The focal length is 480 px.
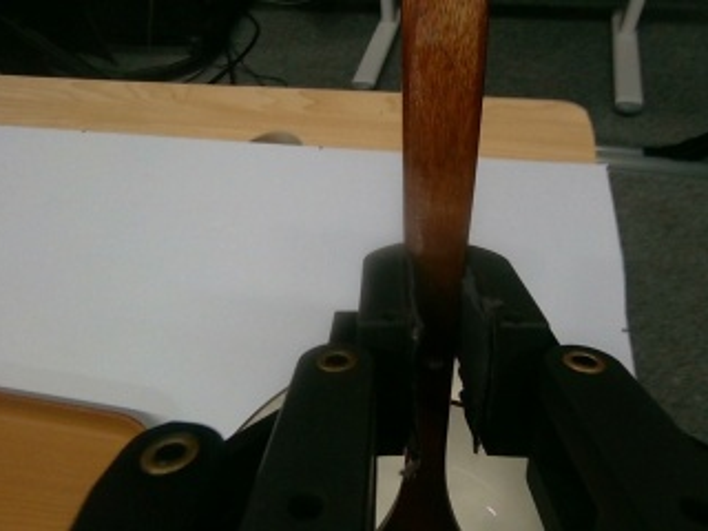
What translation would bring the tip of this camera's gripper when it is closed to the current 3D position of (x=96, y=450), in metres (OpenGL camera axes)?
(-0.141, -0.084, -0.130)

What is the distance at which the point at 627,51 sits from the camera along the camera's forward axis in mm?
1404

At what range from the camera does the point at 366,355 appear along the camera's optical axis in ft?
0.235

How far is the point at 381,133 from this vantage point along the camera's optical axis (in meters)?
0.394

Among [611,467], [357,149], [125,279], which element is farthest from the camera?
[357,149]

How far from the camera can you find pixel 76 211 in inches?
13.79

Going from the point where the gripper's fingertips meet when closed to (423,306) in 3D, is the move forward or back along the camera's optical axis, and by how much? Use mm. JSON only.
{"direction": "back", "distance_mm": 22}

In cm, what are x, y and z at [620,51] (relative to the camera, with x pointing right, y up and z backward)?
(81.4, 65.3, -140.8)

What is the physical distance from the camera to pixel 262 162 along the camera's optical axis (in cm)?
35.9

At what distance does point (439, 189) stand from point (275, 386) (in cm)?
19.8

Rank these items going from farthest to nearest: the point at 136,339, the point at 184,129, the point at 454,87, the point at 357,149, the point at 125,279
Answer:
the point at 184,129, the point at 357,149, the point at 125,279, the point at 136,339, the point at 454,87

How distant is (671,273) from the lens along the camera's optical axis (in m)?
1.011

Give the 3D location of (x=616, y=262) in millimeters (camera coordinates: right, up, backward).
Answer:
(155, 2, -274)

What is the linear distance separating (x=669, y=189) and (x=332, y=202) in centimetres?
115.6

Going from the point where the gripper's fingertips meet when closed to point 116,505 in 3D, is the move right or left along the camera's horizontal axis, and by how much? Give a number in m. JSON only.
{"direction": "left", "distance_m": 0.041}

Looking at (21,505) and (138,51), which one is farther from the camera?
(138,51)

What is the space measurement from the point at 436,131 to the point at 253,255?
24.5 cm

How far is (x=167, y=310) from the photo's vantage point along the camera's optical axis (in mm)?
290

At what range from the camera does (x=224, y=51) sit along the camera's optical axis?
172.2 cm

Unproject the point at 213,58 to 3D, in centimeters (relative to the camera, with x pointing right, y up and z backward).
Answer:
(-48.4, 71.8, -169.3)

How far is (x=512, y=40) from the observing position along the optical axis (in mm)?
1560

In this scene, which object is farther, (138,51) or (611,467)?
(138,51)

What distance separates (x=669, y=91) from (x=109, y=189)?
153.6cm

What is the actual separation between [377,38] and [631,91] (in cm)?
80.8

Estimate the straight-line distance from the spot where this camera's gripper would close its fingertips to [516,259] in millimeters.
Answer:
190

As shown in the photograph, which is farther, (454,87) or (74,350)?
(74,350)

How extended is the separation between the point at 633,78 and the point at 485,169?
1.312m
